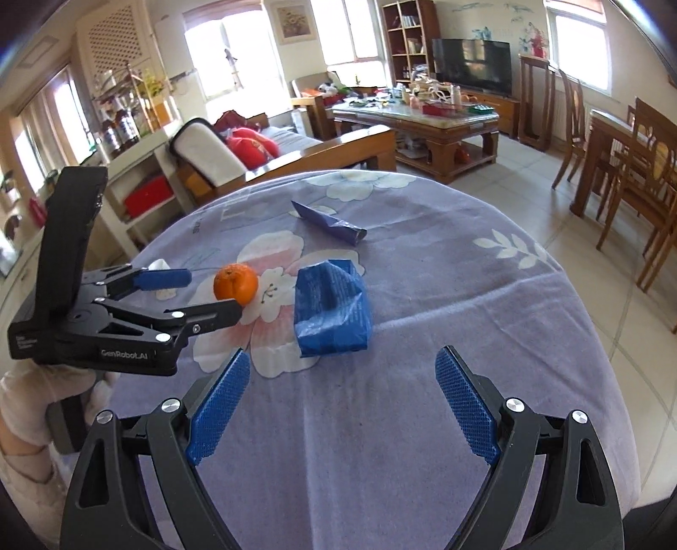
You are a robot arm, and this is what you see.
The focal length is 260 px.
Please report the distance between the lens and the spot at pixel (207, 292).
~230 millimeters
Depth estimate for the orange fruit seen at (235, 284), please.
~197 millimeters
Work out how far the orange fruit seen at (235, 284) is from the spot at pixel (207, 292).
~57 millimeters
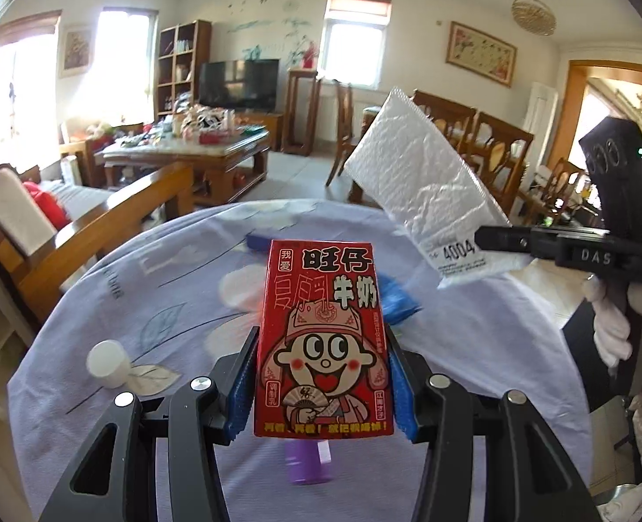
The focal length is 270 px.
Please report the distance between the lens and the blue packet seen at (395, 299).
~237 millimeters
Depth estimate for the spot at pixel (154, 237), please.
~295 millimeters
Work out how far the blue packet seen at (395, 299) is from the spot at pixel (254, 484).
~188 millimeters
